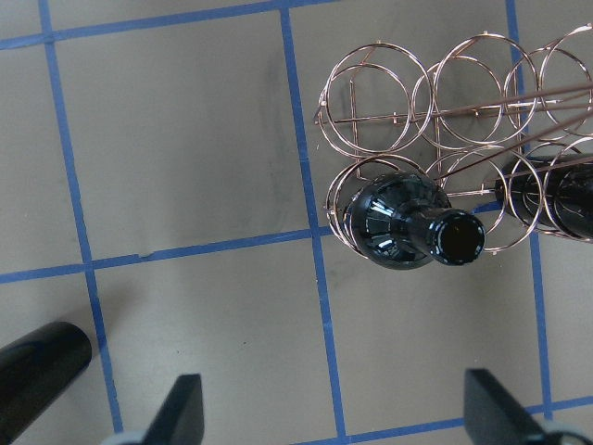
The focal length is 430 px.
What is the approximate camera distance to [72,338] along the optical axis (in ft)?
1.41

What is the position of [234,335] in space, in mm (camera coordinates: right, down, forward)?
(-73, 126, 467)

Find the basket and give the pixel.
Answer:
(417, 120)

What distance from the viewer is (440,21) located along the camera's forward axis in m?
0.44

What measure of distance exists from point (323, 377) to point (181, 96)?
338 mm

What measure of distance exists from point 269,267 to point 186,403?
33.6 cm

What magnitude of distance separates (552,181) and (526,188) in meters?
0.04

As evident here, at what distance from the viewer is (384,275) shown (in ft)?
1.53

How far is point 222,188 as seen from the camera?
0.45 meters

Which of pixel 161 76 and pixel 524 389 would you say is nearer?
pixel 161 76

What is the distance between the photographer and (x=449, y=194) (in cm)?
45.7

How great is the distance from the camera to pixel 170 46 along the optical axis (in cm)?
43.8

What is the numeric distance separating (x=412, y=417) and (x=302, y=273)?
0.678ft

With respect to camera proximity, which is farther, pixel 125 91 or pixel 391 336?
pixel 391 336

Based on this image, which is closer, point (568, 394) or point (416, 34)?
point (416, 34)

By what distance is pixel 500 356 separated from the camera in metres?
0.48

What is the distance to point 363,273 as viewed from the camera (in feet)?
1.53

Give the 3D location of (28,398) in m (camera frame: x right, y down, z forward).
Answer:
(-0.215, 0.140, 0.334)
